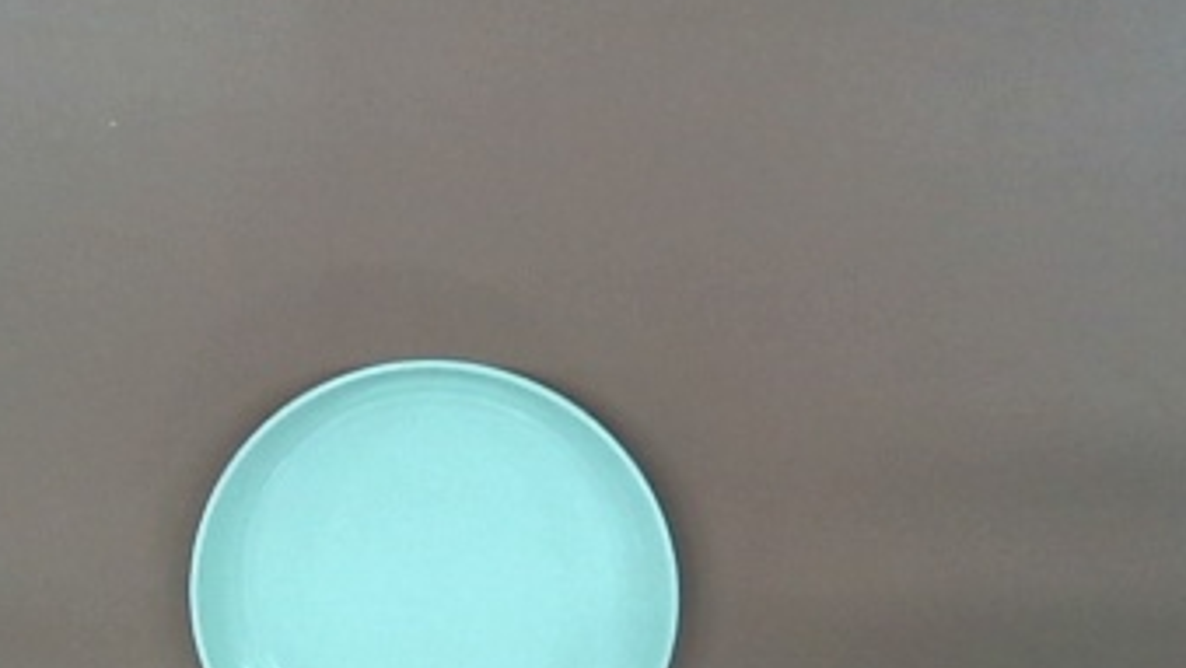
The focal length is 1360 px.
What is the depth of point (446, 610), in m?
0.568
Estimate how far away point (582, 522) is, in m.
0.558
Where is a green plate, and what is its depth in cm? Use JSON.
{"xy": [435, 596], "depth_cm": 56.7}
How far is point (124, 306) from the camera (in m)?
0.559
